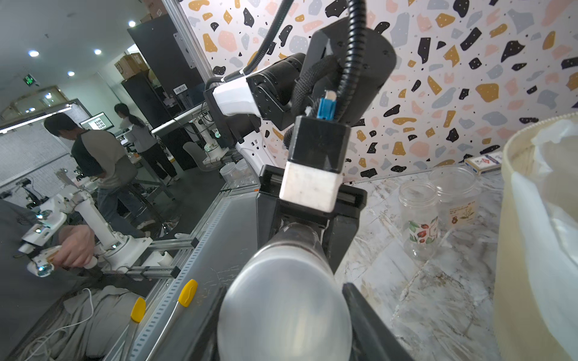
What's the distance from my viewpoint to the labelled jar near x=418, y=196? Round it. The camera is 0.38 m from the labelled jar near x=418, y=196.
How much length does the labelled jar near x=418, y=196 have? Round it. 0.18 m or so.
